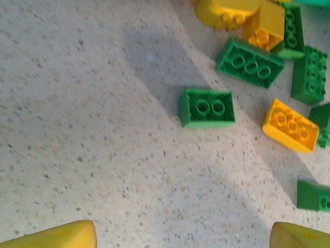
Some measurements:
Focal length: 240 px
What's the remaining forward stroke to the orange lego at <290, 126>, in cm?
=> 18cm.
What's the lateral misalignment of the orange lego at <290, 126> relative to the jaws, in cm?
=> Right: 12cm.
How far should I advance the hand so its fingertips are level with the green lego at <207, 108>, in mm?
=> 148mm.
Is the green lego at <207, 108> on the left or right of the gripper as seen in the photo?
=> Right.
